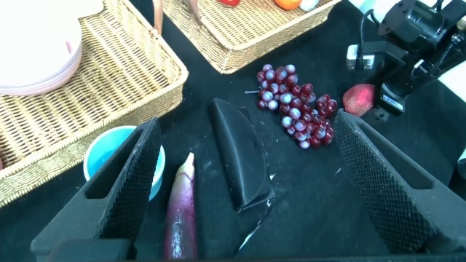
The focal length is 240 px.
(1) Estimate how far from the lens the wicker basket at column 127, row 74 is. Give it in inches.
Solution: 15.2 inches
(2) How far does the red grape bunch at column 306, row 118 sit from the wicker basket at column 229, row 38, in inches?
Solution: 9.1 inches
